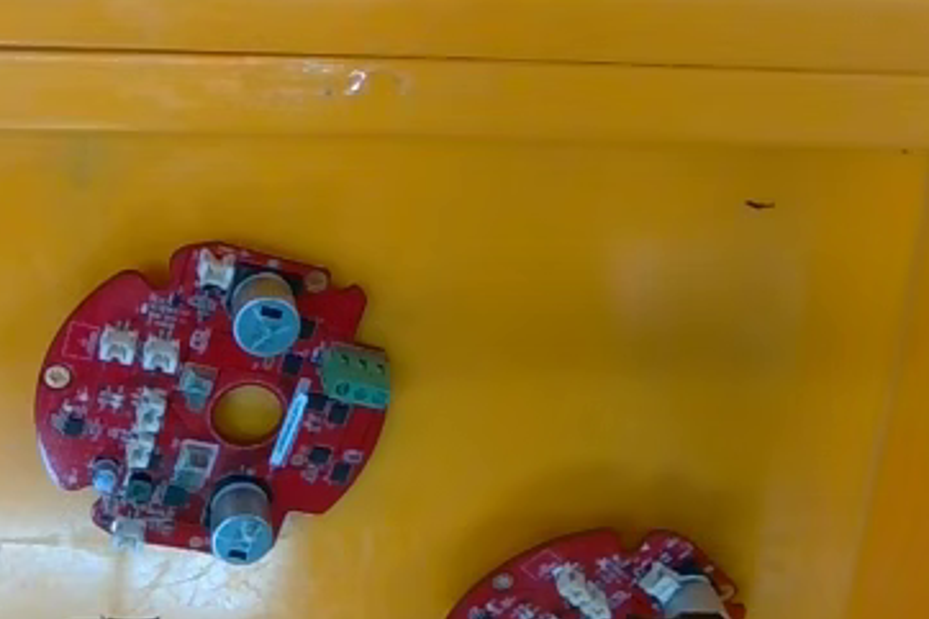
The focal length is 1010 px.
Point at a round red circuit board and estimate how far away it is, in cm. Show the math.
Position in the image: (132, 394)
Edges: (42, 452), (363, 345)
Apparent size = √((363 - 42)² + (452 - 345)²) = 338 px
Physical size ≈ 8.9 cm
Depth = focal length × physical size / apparent size = 1010 × 8.9 / 338 = 26.6 cm
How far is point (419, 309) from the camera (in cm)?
27.1
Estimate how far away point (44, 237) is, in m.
0.26
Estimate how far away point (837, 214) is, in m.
0.27
